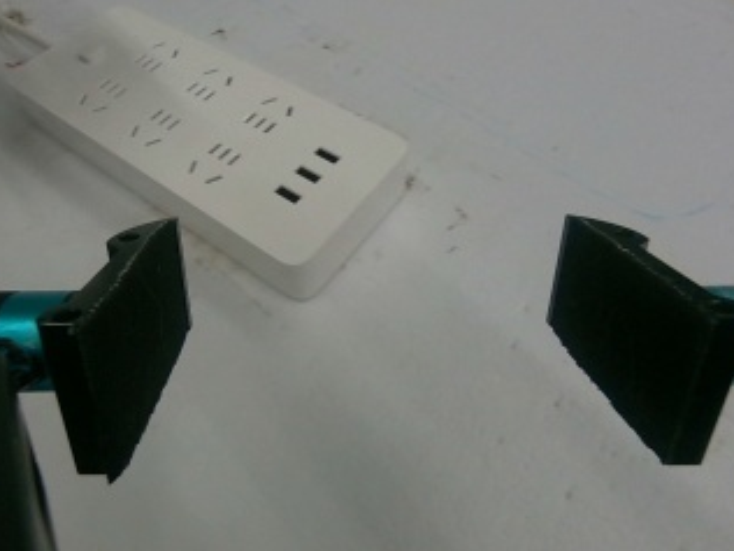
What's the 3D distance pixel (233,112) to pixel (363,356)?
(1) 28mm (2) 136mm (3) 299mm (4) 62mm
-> (2) 136mm
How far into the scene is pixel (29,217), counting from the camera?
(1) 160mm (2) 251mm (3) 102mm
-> (2) 251mm
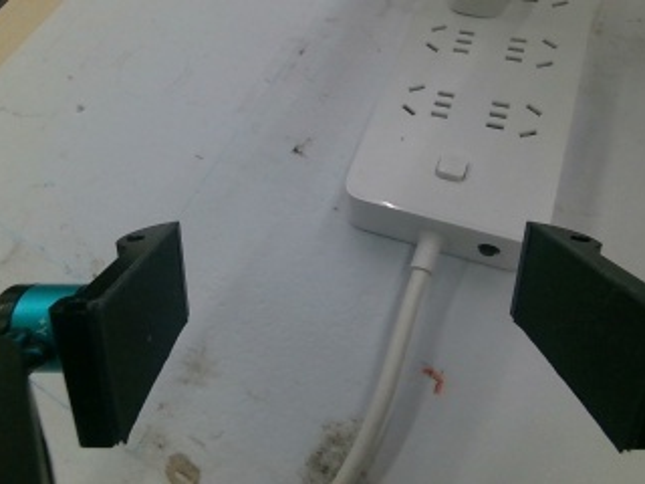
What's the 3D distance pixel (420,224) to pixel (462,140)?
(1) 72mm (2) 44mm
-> (2) 44mm
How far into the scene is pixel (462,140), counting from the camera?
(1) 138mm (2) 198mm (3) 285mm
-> (2) 198mm
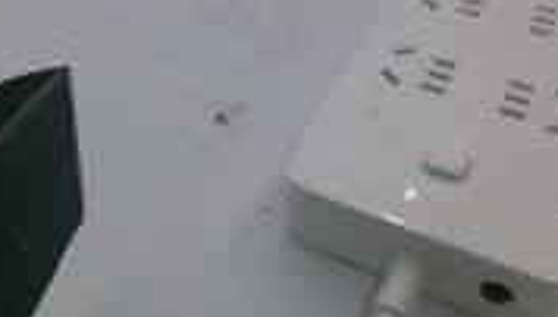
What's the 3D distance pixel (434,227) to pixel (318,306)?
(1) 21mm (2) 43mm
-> (2) 43mm
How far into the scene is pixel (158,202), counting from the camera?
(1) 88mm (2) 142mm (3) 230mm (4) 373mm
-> (3) 230mm
